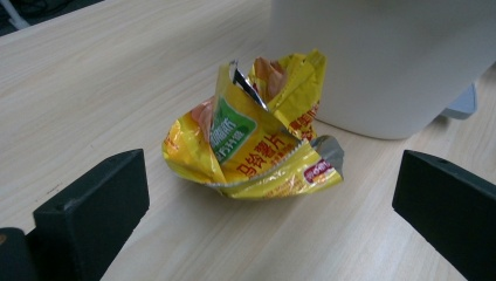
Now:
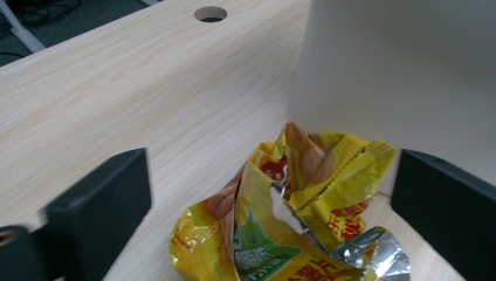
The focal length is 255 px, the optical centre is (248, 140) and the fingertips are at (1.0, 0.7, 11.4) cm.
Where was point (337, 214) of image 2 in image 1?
[294, 127]
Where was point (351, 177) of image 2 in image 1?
[299, 86]
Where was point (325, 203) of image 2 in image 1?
[283, 114]
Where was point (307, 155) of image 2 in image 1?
[270, 80]
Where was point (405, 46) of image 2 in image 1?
out of view
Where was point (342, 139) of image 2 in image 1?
[292, 59]
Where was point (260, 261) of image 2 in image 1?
[226, 132]
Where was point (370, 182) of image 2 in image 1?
[312, 89]
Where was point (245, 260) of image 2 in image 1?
[216, 136]
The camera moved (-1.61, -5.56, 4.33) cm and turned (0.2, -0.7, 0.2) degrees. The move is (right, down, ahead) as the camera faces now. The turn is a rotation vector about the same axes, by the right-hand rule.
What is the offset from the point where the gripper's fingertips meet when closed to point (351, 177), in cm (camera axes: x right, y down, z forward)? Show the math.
Match in image 1: (299, 86)
Lens distortion: small
Corrected for the turn = (299, 86) rotated by (-0.2, 0.7, -0.2) degrees = (302, 87)
Disparity in y = 87 - 177 = -90 px
Pixels from centre = 87 - 140 = -53 px
Depth = (focal length · move down - pixels from centre · move ahead) / disparity = (255 · (-5.56) - (-53) · 4.33) / (-90) = (-1417.8 - (-229.49)) / (-90) = -1188.31 / (-90) = 13.2 cm
Right of the camera = (x - centre x) · depth / focal length = (351 - 248) · 13.2 / 255 = 5.3 cm
Down from the camera = (y - centre y) · depth / focal length = (177 - 140) · 13.2 / 255 = 1.9 cm
Offset = (right, down, depth) - fingertips = (5.3, 1.9, 13.2) - (1.0, 0.7, 11.4) = (4.3, 1.2, 1.8) cm
Between the fingers? maybe
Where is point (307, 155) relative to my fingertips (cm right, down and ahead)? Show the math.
Match in image 1: (270, 80)
Lens distortion: small
Corrected for the turn = (270, 80) rotated by (-0.2, 0.7, -0.2) degrees = (273, 81)
Disparity in y = 81 - 155 = -74 px
Pixels from centre = 81 - 140 = -59 px
Depth = (focal length · move down - pixels from centre · move ahead) / disparity = (255 · (-5.56) - (-59) · 4.33) / (-74) = (-1417.8 - (-255.47)) / (-74) = -1162.33 / (-74) = 15.7 cm
Right of the camera = (x - centre x) · depth / focal length = (307 - 248) · 15.7 / 255 = 3.6 cm
Down from the camera = (y - centre y) · depth / focal length = (155 - 140) · 15.7 / 255 = 0.9 cm
Offset = (right, down, depth) - fingertips = (3.6, 0.9, 15.7) - (1.0, 0.7, 11.4) = (2.6, 0.2, 4.3) cm
Between the fingers? no
